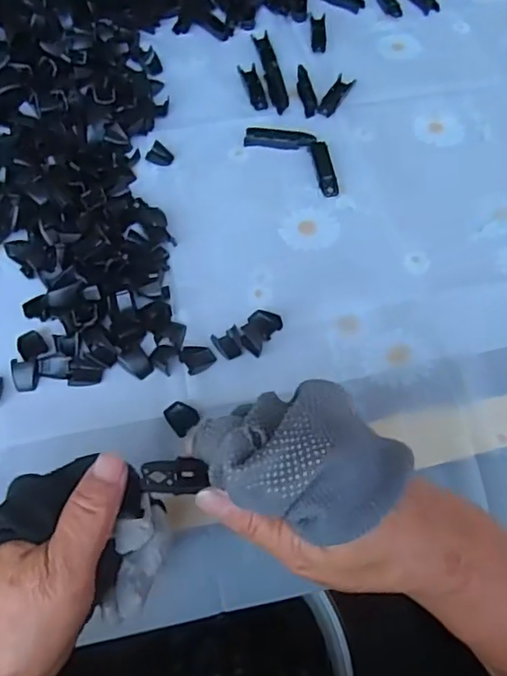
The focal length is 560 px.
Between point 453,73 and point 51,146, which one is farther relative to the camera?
point 453,73

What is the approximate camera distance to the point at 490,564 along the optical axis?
25.8cm

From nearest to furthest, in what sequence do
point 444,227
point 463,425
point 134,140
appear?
1. point 463,425
2. point 444,227
3. point 134,140

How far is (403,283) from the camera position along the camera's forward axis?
0.429 metres

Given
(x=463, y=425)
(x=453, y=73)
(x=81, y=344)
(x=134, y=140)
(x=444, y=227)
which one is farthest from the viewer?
(x=453, y=73)

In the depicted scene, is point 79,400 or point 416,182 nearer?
point 79,400

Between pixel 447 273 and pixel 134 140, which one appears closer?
pixel 447 273

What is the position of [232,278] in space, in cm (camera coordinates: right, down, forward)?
(-1.7, -4.6, 43.9)

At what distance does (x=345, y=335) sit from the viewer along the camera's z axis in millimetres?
412

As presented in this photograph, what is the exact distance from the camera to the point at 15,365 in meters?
0.392

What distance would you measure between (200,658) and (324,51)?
60.0 cm

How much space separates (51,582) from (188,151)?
1.286 feet

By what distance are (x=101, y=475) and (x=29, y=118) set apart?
0.386 metres

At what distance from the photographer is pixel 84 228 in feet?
1.423

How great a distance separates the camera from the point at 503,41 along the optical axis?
59.7 cm

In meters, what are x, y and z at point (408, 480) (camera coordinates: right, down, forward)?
(0.070, 0.065, 0.255)

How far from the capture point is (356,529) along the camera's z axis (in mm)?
233

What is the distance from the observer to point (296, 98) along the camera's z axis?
1.771ft

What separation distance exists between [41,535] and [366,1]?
64.2 cm

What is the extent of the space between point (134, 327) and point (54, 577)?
0.686 ft

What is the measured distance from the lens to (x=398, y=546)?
24.7 cm

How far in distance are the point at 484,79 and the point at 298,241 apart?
28.3 cm

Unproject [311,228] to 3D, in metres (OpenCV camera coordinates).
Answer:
(0.048, -0.090, 0.465)
